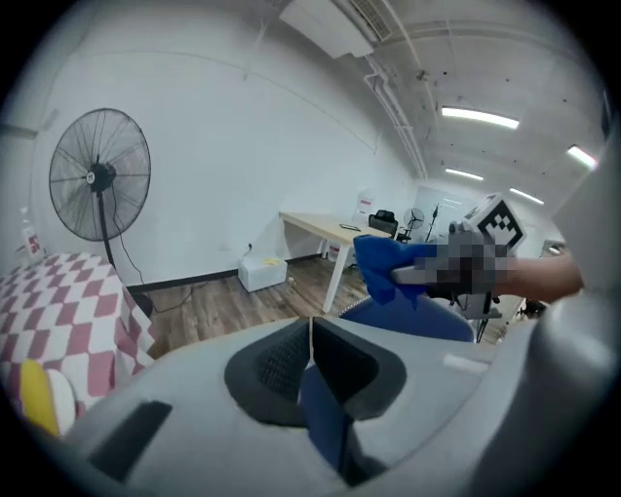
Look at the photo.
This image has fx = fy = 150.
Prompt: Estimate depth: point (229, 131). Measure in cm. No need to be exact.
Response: 101 cm

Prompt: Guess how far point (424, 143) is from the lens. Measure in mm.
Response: 3278 mm

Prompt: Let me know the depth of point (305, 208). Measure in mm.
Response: 1994 mm

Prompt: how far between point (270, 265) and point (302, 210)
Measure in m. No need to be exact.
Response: 0.89 m

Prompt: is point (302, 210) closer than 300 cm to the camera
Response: yep

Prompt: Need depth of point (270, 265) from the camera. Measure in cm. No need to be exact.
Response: 152 cm

